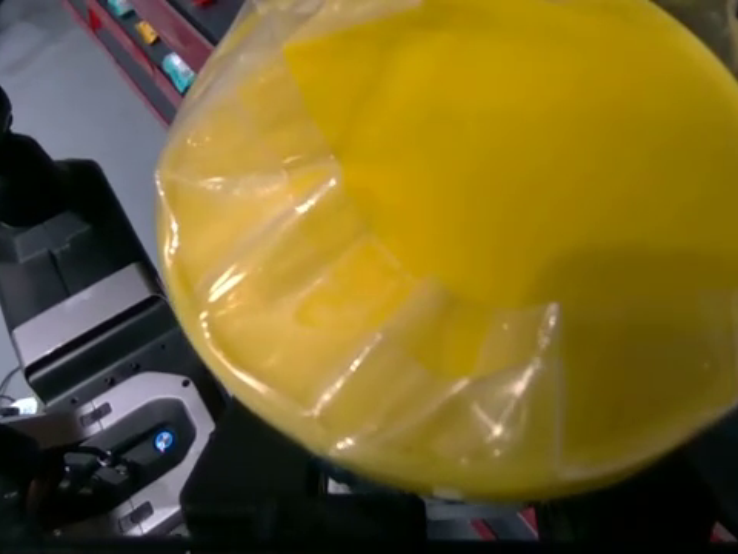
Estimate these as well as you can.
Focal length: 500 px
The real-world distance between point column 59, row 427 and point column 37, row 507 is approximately 8.5 centimetres.
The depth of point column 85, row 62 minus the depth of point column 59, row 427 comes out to 168.3 centimetres.
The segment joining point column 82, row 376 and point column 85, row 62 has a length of 212.6 centimetres.
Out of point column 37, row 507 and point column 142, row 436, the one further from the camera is point column 142, row 436.
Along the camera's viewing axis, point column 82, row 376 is 49.5 centimetres out.
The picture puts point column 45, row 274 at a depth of 53.8 centimetres.
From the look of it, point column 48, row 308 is 51.8 centimetres from the camera.
